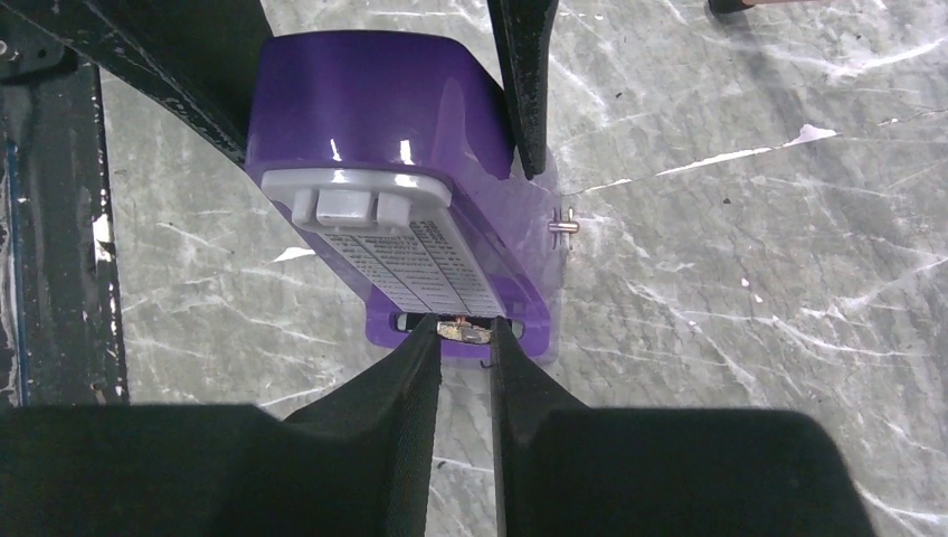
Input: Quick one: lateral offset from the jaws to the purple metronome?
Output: left by 0.010 metres
